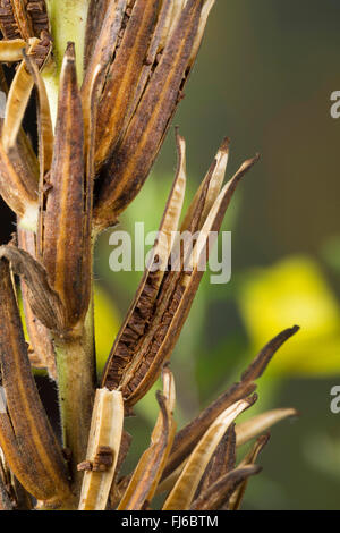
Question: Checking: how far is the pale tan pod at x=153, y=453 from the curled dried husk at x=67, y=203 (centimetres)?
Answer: 2.6cm.

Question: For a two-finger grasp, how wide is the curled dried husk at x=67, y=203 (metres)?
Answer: 0.005m.

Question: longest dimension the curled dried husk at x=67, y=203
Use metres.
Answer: 0.027m.

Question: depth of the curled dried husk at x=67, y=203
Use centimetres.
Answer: 10.7cm.

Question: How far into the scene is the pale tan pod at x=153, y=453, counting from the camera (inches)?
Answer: 4.2in.

